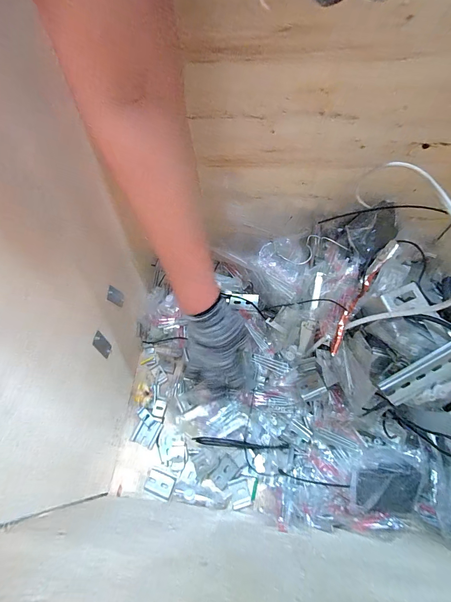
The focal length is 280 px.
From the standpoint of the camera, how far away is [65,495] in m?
0.310

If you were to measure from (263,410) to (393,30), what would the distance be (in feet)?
1.561

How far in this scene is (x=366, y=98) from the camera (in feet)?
1.043

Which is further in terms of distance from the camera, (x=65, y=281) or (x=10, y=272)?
(x=65, y=281)

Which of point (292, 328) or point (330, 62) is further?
point (292, 328)

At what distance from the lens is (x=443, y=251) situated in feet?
1.535

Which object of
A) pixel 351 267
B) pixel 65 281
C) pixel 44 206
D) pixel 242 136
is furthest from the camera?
pixel 351 267

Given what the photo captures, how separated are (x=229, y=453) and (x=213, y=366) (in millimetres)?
127

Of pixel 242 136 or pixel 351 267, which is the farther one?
pixel 351 267

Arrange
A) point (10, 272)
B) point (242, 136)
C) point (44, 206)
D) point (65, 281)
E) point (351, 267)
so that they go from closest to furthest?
point (10, 272) → point (44, 206) → point (65, 281) → point (242, 136) → point (351, 267)

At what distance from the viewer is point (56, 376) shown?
297 millimetres

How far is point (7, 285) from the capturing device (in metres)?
0.236

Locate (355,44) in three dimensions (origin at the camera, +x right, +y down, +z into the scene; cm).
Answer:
(13.1, -26.0, 28.2)

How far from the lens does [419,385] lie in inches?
13.51

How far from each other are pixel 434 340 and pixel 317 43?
14.10 inches

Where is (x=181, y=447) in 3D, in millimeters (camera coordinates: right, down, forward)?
(-68, 224, 426)

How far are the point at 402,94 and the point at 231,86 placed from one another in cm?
19.1

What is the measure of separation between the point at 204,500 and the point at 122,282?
333mm

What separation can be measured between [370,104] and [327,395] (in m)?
0.377

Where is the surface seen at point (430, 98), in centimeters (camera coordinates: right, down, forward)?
(23.0, -22.7, 31.3)

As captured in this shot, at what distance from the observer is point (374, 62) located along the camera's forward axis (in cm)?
29.1

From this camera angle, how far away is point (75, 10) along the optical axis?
163mm

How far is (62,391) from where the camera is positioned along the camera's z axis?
0.304m
